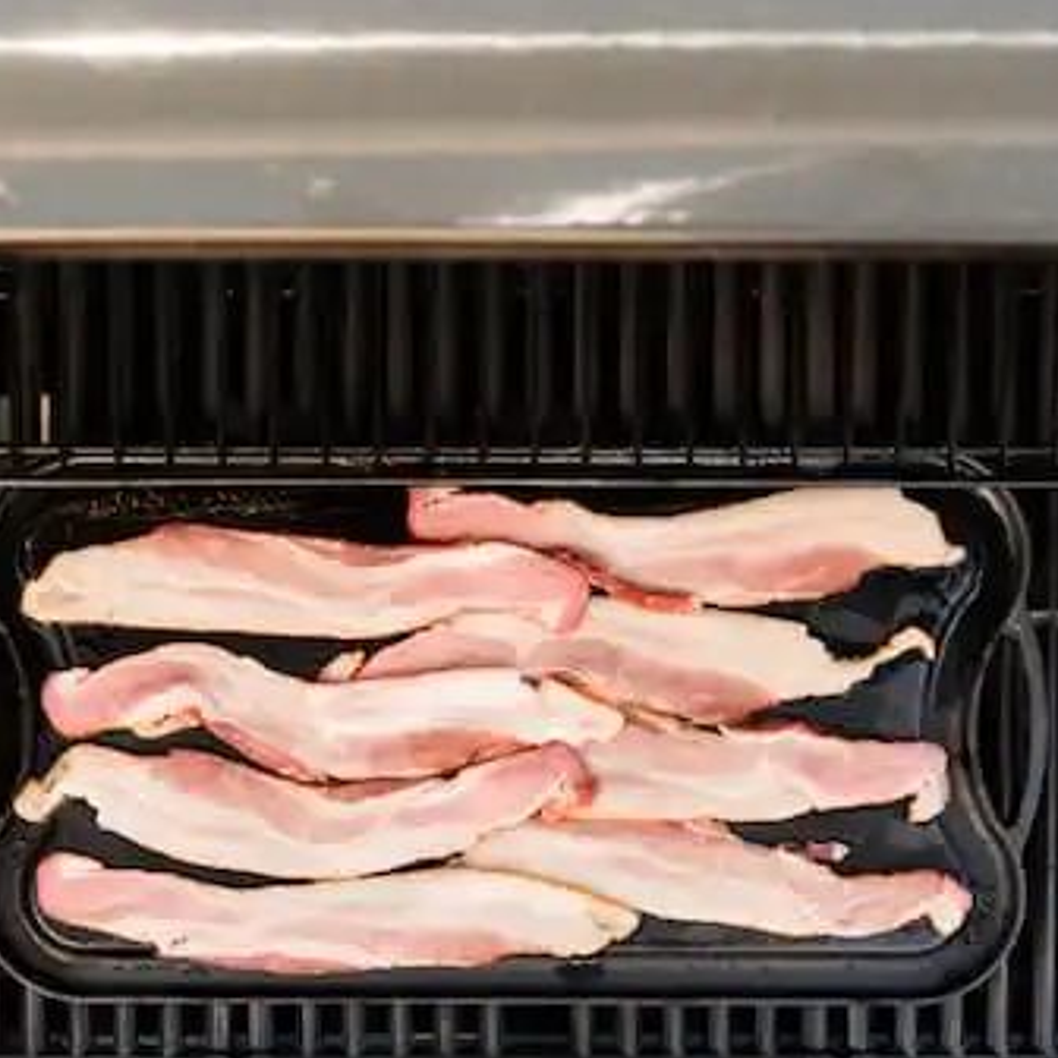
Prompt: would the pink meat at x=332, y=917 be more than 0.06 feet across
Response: yes

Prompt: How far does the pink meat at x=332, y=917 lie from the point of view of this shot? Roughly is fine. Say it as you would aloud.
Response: four feet

